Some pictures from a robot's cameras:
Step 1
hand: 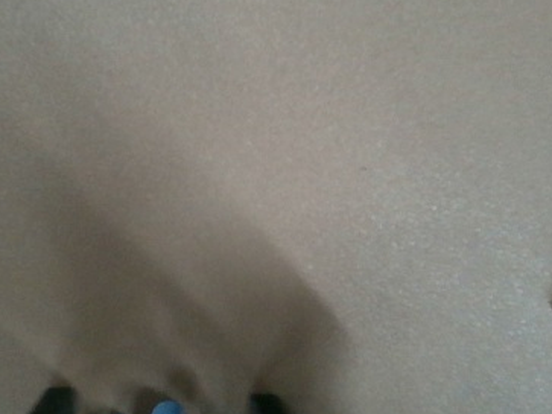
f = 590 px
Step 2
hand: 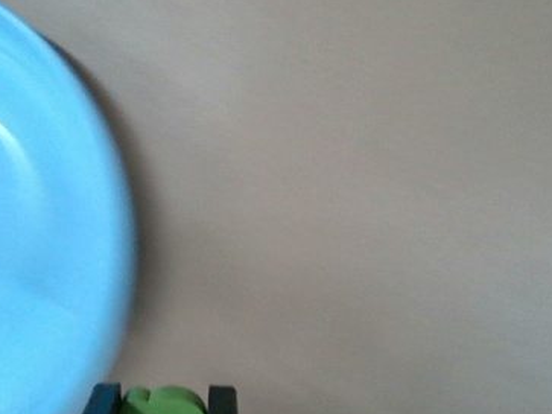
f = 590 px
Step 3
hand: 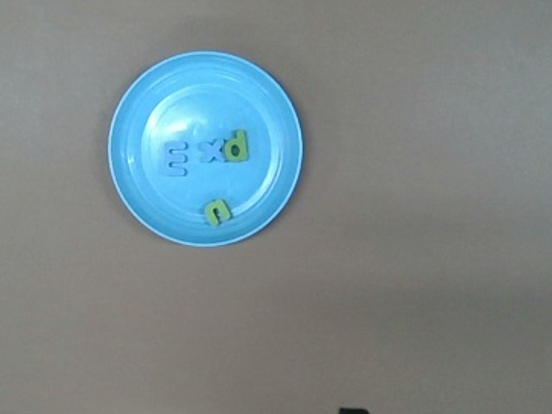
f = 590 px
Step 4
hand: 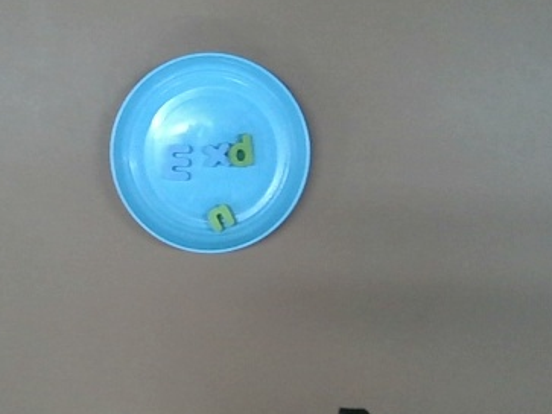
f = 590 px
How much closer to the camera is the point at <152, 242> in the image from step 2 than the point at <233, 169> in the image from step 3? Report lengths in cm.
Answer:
40 centimeters.
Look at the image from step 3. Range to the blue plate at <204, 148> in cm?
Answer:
About 62 centimeters.
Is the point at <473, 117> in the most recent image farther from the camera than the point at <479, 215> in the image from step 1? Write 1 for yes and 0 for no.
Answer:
1
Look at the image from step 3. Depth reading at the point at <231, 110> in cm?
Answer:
About 61 centimeters.
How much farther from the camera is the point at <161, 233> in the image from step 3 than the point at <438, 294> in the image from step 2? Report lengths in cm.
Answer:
38 centimeters.
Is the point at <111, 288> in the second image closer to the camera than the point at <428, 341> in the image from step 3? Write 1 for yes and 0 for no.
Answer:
1
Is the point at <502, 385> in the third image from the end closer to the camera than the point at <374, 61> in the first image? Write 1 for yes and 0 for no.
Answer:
0
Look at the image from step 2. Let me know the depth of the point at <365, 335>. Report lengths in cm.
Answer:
About 23 centimeters.
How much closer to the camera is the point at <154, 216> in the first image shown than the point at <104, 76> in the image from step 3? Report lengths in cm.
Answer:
47 centimeters.
